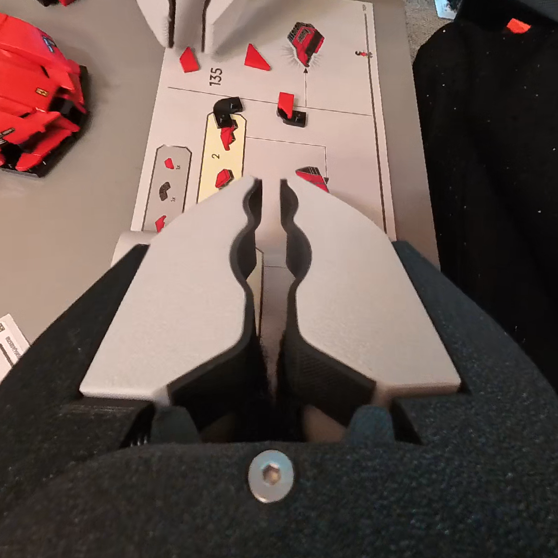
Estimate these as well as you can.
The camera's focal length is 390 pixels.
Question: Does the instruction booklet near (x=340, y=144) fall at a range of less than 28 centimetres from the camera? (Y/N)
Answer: Y

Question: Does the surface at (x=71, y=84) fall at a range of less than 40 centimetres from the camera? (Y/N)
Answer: Y

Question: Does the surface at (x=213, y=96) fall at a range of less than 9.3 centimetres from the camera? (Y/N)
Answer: N

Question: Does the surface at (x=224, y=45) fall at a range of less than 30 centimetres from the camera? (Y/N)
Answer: Y

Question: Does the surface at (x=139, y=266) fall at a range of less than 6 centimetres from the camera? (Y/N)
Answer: N

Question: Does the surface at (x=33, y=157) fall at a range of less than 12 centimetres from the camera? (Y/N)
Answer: N

